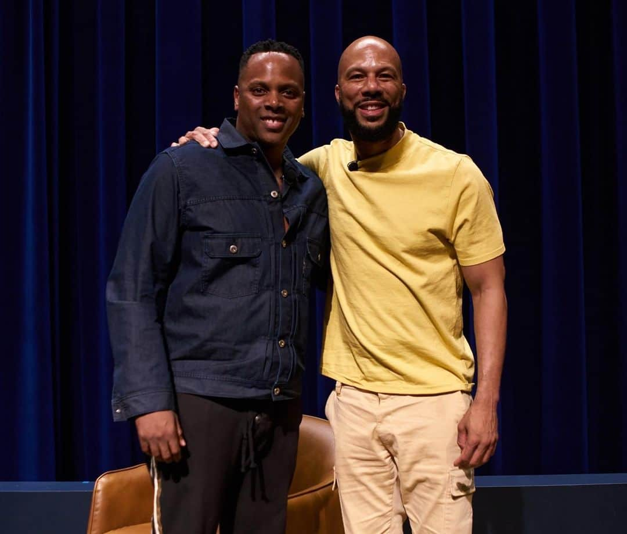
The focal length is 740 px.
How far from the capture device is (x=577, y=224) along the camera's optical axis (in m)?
2.72

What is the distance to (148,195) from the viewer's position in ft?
4.61

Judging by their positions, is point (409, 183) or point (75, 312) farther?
point (75, 312)

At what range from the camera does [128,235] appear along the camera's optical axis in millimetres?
1406

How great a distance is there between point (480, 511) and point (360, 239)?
1.13m

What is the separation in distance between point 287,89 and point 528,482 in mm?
1520

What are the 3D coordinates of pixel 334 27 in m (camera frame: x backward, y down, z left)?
(-2.73, -0.89, -0.08)

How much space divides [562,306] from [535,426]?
1.54 ft

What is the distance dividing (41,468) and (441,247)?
186 cm

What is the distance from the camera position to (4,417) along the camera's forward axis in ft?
8.95

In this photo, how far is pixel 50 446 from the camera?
2709 mm

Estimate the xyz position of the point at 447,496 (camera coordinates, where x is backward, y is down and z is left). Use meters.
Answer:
(-1.56, 0.49, -0.28)

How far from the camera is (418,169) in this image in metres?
1.60

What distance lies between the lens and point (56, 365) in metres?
2.73

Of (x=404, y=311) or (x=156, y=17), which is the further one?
(x=156, y=17)

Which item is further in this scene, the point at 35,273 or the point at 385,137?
the point at 35,273

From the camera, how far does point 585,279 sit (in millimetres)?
2824

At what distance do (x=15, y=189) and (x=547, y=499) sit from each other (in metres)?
2.13

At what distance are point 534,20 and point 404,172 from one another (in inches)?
60.8

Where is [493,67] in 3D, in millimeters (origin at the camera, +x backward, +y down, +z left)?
(-2727, -737, -665)

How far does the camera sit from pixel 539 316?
2.79 meters
